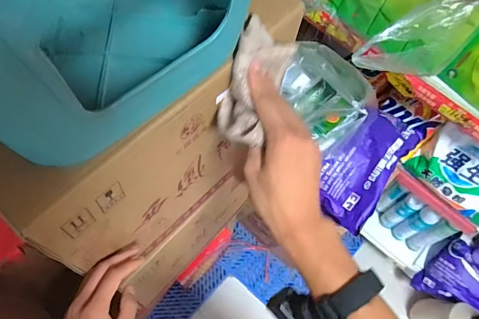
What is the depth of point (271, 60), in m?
0.359
